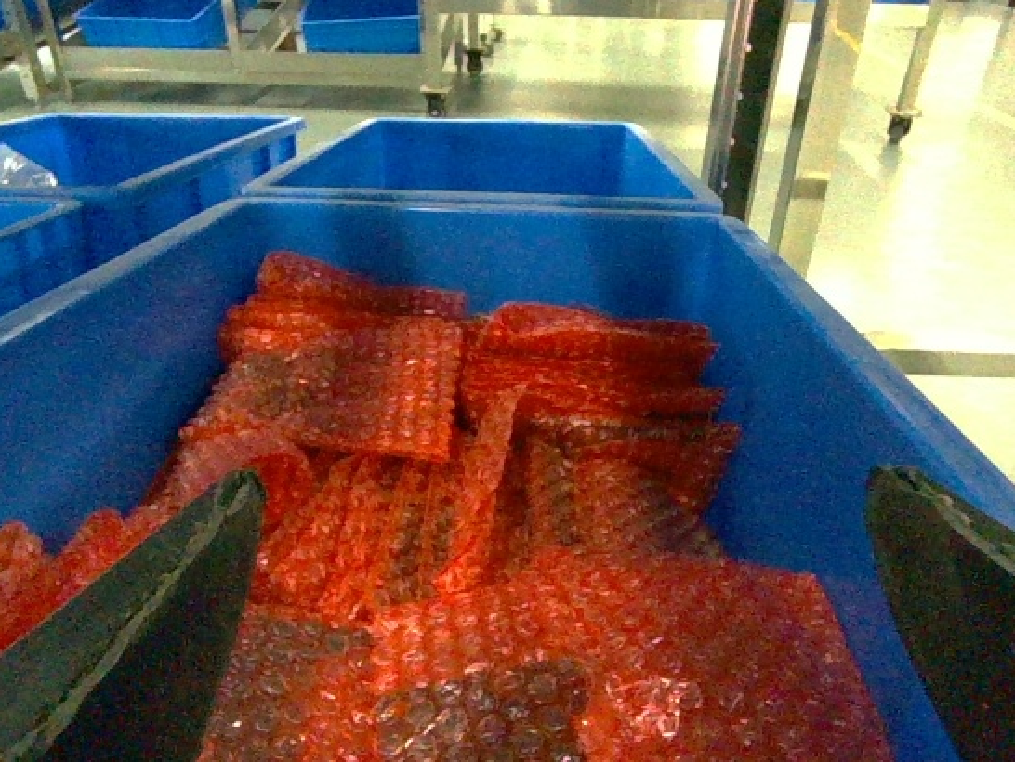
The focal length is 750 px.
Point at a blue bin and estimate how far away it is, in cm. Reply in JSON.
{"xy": [395, 158], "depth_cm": 94.3}
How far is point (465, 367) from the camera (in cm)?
42.3
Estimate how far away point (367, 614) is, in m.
0.264
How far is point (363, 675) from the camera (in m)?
0.233
